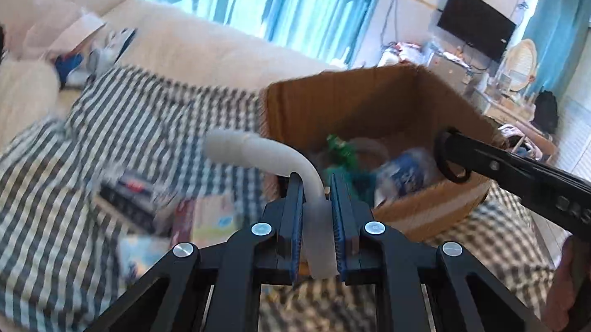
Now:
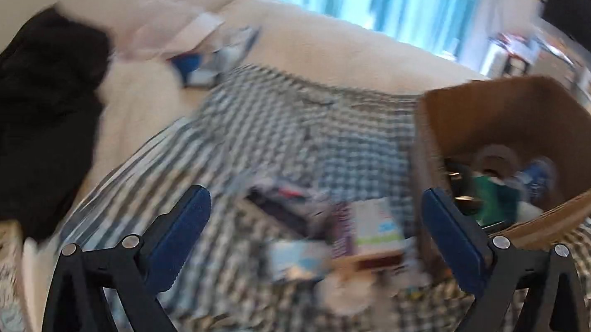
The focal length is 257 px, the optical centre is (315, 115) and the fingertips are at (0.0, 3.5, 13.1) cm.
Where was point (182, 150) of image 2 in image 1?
[44, 145]
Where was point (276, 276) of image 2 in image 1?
[125, 272]
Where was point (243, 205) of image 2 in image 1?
[98, 201]
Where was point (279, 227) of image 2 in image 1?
[130, 224]
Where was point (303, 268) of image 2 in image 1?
[148, 262]
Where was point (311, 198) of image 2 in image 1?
[157, 193]
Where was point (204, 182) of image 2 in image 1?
[60, 176]
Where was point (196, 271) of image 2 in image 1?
[53, 263]
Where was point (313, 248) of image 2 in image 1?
[159, 243]
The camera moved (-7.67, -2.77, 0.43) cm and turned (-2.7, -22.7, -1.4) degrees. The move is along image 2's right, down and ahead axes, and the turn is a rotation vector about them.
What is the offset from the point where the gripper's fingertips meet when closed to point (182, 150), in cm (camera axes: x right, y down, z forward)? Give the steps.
Match in image 1: (44, 145)
Lens distortion: too large to triangulate
Depth ≈ 29.4 cm
Right of the camera ≈ -17.0 cm
Down from the camera ≈ 4.4 cm
From the fingertips = (right, down, depth) - fingertips = (-17.0, 4.4, 29.4) - (0.0, 3.5, 13.1) = (-17.0, 0.9, 16.3) cm
Is that point where the fingertips would close? no
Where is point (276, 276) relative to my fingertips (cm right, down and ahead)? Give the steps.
Match in image 1: (125, 272)
Lens distortion: too large to triangulate
Depth ≈ 23.8 cm
Right of the camera ≈ -4.2 cm
Down from the camera ≈ 17.6 cm
From the fingertips = (right, down, depth) - fingertips = (-4.2, 17.6, 23.8) - (0.0, 3.5, 13.1) = (-4.2, 14.1, 10.7) cm
Is that point where the fingertips would close? no
